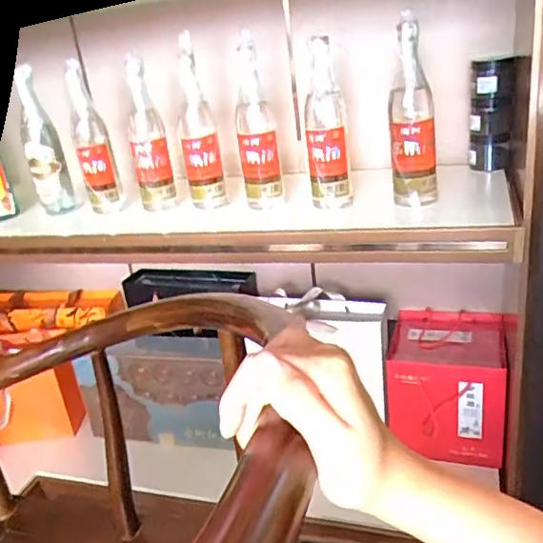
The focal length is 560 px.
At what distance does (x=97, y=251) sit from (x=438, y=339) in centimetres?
70.8

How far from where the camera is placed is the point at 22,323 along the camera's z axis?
4.505 feet

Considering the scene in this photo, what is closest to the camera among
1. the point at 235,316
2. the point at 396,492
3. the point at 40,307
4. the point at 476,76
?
the point at 396,492

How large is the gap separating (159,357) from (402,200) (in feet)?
1.96

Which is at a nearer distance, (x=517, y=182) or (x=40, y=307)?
(x=517, y=182)

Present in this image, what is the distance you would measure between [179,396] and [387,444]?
38.13 inches

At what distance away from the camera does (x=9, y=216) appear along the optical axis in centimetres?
111.6

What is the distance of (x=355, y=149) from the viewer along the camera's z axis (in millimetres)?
1346

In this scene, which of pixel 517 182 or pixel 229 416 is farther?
pixel 517 182

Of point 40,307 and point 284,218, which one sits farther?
point 40,307

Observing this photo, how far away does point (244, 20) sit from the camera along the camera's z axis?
44.17 inches

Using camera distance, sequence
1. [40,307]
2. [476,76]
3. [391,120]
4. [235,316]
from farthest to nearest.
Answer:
[40,307]
[476,76]
[391,120]
[235,316]

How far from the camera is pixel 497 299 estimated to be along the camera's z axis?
116.0 cm

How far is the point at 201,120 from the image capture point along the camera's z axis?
3.087ft

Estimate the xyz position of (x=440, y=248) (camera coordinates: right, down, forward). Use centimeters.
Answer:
(23.9, -3.3, 79.7)

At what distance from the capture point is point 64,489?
121.1cm

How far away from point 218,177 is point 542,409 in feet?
2.15

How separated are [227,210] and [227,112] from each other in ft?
0.78

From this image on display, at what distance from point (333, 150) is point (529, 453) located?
58.1 centimetres

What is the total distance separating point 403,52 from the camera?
81.1cm

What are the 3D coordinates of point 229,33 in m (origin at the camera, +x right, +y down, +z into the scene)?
(-0.089, -0.500, 1.186)

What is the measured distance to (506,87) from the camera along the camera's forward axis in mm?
985

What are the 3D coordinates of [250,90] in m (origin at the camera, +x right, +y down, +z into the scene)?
(-0.035, -0.291, 0.910)
